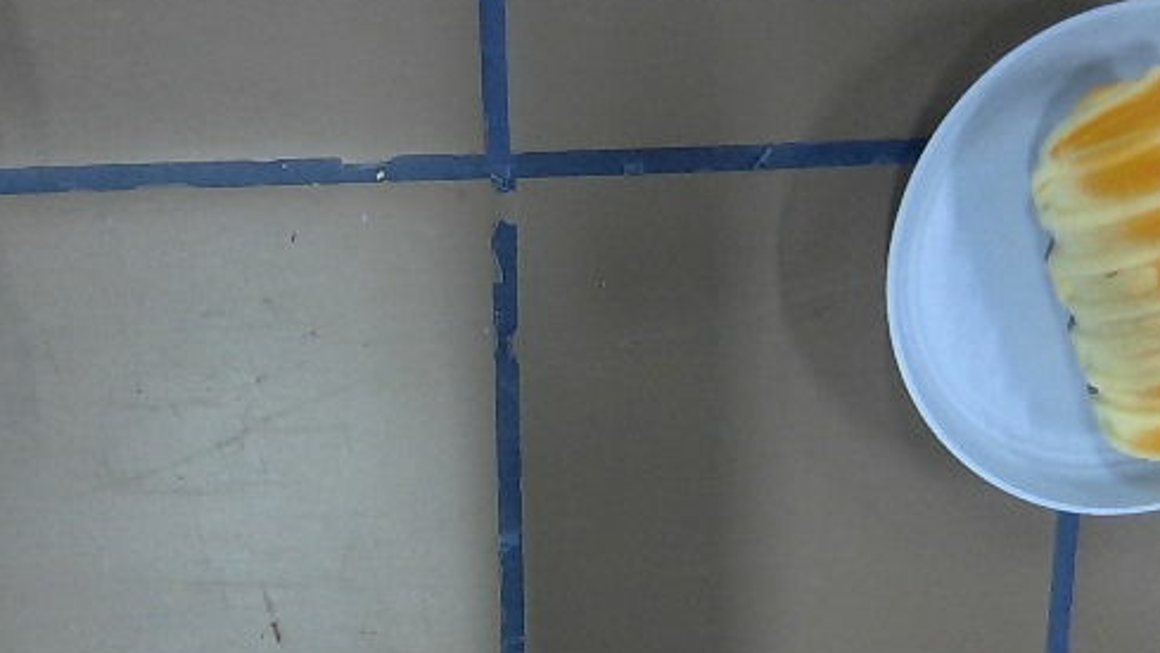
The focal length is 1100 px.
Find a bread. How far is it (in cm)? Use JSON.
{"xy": [1132, 181], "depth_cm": 39.9}
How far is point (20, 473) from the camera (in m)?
0.457
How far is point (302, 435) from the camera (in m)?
0.457
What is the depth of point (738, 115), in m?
0.433
